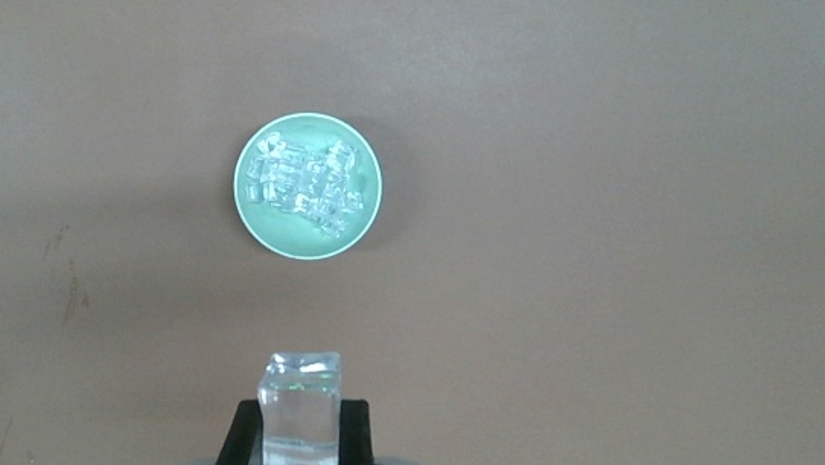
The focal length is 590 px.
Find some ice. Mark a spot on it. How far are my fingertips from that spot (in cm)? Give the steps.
Where the fingertips would meet: at (302, 432), depth ~ 16.4 cm
Ice: at (299, 391), depth ~ 15.7 cm
Ahead = object depth - fingertip depth = 15.7 - 16.4 = -0.7 cm
Right of the fingertips ~ 0.0 cm
Down from the fingertips ~ -1.4 cm
Straight-line distance = sqrt(ahead**2 + right**2 + down**2) = sqrt((-0.7)**2 + 0.0**2 + (-1.4)**2) = 1.6 cm
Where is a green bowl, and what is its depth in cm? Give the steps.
Position in the image: (288, 234)
Edge pixels: (235, 186), (381, 186)
Span in the image = 381 - 235 = 146 px
Actual span ~ 13.6 cm
Distance = focal length * actual span / span in the image = 590 * 13.6 / 146 = 55.0 cm
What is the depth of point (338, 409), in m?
0.154
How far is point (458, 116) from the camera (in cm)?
57.7
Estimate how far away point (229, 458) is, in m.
0.128
